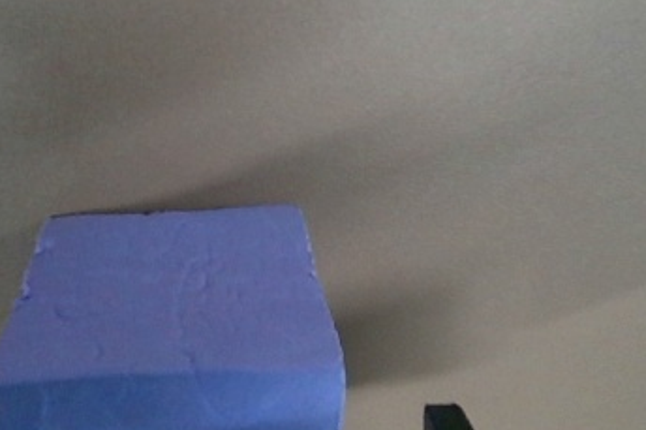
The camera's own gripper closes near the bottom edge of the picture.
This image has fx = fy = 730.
to point at the purple block at (166, 368) how must the gripper move in left right and up down
Report lengths in millimeters.
I'd say 4 mm to the left and 32 mm up.
